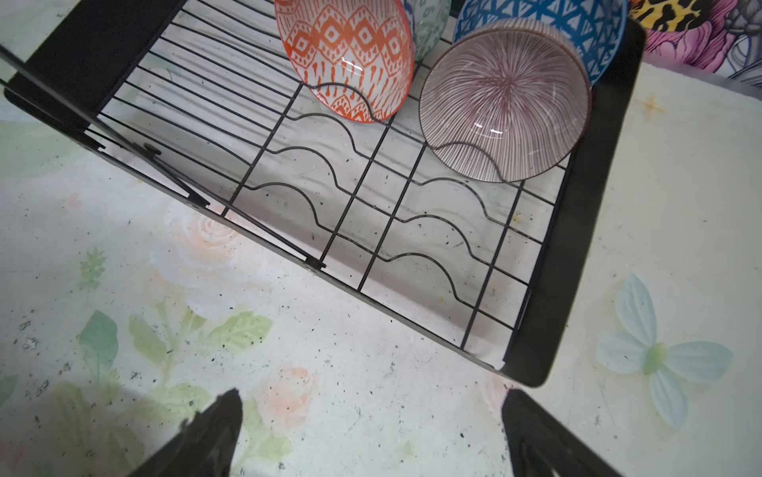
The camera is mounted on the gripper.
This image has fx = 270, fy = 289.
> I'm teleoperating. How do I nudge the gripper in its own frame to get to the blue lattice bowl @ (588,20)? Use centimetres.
Right: 17.3 centimetres, up: 14.6 centimetres, forward: 20.3 centimetres.
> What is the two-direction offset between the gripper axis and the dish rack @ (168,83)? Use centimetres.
Left: 19.5 centimetres, up: 10.8 centimetres.
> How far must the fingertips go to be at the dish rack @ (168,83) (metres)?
Roughly 0.328 metres.
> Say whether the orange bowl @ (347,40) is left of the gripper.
Yes.
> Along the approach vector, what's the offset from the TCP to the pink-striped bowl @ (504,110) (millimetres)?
Roughly 194 millimetres.
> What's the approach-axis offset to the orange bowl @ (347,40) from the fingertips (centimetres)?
Roughly 23.5 centimetres.
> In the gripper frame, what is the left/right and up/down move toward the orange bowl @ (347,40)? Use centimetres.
Left: 2.0 centimetres, up: 13.9 centimetres.
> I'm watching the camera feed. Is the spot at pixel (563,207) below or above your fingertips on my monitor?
Above.
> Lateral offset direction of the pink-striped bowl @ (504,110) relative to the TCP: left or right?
Right.
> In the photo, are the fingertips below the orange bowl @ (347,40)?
Yes.
